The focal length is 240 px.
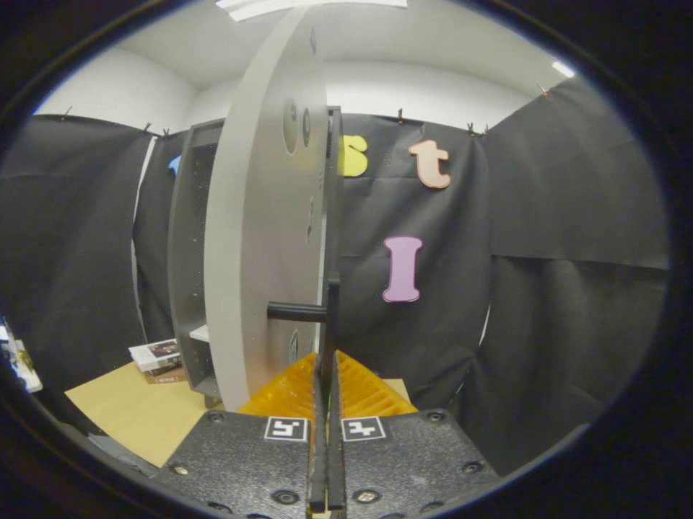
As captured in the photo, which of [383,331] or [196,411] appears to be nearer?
[196,411]

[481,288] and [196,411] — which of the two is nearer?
[196,411]

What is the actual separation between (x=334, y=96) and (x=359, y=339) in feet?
5.06

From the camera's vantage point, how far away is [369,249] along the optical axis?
3.406ft

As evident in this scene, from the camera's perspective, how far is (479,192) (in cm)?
100.6

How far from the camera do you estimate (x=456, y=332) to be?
40.93 inches

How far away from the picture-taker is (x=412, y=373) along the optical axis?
1.06 m

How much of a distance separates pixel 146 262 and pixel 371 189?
121.5 centimetres

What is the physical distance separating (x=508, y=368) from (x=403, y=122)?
56.30 inches

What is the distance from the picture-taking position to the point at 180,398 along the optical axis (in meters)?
0.51

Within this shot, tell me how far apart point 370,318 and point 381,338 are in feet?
0.42

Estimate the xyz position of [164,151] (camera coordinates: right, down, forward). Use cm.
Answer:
(-102.2, -75.0, 91.9)

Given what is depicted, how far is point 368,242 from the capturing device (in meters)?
1.04

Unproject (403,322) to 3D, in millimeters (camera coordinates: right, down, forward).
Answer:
(275, 336, 1055)

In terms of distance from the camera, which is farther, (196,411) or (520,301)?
(520,301)

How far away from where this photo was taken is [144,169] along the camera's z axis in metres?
0.89

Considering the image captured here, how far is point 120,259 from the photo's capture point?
79.4 cm
